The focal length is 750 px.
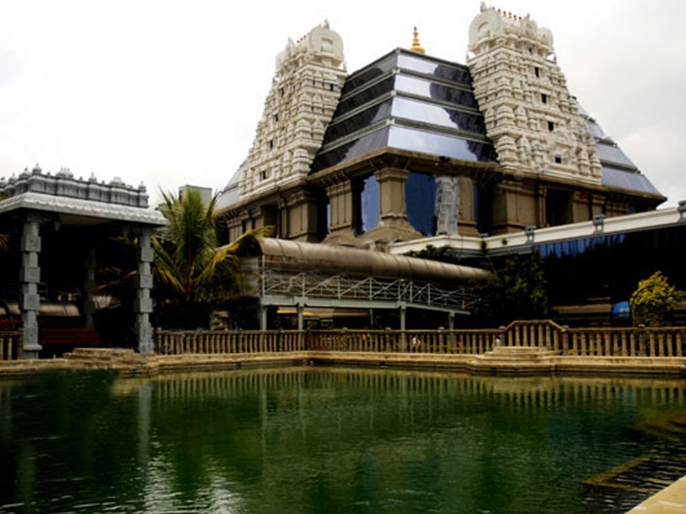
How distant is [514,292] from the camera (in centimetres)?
3027

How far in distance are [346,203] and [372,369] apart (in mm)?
26811

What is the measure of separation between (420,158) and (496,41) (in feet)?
46.2

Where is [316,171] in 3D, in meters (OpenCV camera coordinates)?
(-1.83, -5.95, 52.54)

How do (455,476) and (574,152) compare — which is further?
(574,152)

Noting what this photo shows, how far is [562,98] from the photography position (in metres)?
55.7

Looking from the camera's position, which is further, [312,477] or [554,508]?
[312,477]

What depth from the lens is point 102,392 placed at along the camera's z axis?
53.8ft

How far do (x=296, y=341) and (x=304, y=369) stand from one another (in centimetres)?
330

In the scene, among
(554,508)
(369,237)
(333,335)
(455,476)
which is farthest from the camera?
(369,237)

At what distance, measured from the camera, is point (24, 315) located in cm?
2227

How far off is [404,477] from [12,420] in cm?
722

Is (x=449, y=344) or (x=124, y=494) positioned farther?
(x=449, y=344)

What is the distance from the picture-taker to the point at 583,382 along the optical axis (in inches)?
718

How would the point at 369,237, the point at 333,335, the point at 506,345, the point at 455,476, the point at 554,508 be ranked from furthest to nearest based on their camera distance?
1. the point at 369,237
2. the point at 333,335
3. the point at 506,345
4. the point at 455,476
5. the point at 554,508

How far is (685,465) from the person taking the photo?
27.2 feet

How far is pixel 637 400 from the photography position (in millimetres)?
14319

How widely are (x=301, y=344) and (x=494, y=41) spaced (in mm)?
35587

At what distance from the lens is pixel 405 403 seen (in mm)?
14448

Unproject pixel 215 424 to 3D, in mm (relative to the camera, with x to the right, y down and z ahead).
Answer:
(-2006, 2641, 11841)

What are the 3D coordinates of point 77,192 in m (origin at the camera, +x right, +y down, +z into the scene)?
(-8.51, -2.08, 23.94)

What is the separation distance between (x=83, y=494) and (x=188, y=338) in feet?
56.0

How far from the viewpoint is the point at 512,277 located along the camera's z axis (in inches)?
1230
